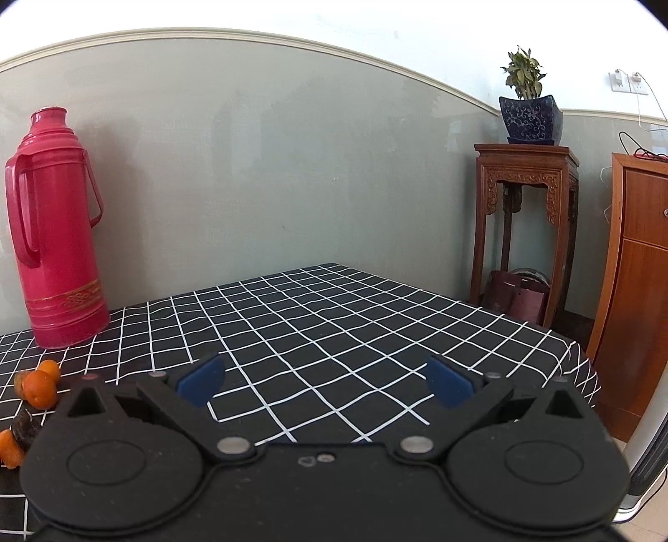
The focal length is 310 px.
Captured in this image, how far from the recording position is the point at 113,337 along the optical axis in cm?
37.1

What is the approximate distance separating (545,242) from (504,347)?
102.4 centimetres

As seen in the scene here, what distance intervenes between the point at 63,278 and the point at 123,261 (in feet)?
0.549

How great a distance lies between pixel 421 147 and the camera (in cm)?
84.8

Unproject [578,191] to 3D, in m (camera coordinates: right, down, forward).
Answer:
(0.912, -0.327, 0.805)

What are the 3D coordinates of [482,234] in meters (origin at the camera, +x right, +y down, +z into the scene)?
(0.501, -0.152, 0.892)

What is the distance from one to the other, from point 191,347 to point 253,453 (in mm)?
338

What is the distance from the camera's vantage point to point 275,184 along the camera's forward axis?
63.1cm

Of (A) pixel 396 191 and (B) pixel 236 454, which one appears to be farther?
(A) pixel 396 191

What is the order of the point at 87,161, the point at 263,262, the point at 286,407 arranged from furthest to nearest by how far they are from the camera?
the point at 263,262, the point at 87,161, the point at 286,407

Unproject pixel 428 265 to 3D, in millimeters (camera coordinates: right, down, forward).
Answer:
(332, -54, 963)

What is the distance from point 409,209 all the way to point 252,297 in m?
0.558

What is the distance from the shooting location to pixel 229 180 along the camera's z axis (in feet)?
1.885

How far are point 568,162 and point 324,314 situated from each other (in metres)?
0.806

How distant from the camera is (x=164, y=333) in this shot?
38.8 centimetres

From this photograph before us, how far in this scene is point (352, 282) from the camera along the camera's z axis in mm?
583

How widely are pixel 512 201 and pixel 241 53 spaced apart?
104.9 centimetres

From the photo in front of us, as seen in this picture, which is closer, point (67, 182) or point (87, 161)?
point (67, 182)

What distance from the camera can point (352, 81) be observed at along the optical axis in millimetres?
672

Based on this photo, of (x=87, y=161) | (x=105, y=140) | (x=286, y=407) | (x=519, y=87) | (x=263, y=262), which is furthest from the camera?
(x=519, y=87)

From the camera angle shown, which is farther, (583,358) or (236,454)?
(583,358)

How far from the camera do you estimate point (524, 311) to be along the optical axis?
808mm

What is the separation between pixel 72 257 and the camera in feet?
1.101
